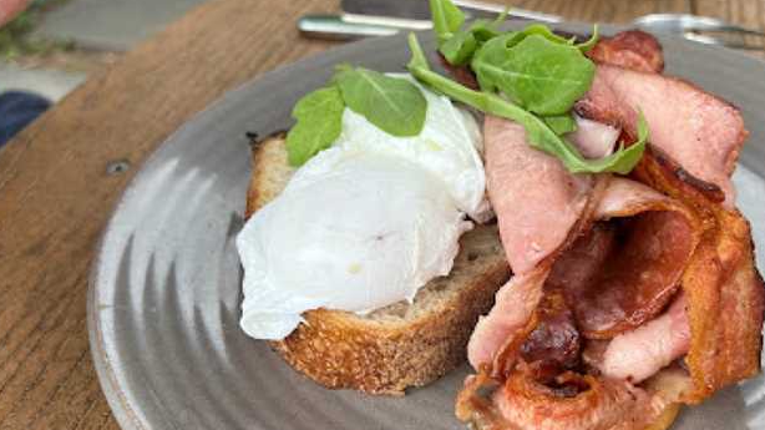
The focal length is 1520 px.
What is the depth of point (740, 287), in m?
0.474
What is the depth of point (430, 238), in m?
0.491
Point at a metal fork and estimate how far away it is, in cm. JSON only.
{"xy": [415, 15], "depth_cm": 64.6}
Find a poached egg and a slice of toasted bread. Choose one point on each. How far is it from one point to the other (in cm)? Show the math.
Poached egg: at (363, 221), depth ~ 48.1 cm
Slice of toasted bread: at (395, 325), depth ~ 48.5 cm
Offset in the image plane ~ 3.5 cm
Depth offset = 48.5 - 48.1 = 0.4 cm
Distance = sqrt(offset in the image plane**2 + depth offset**2) = sqrt(3.5**2 + 0.4**2) = 3.5 cm
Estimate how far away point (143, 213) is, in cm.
51.5
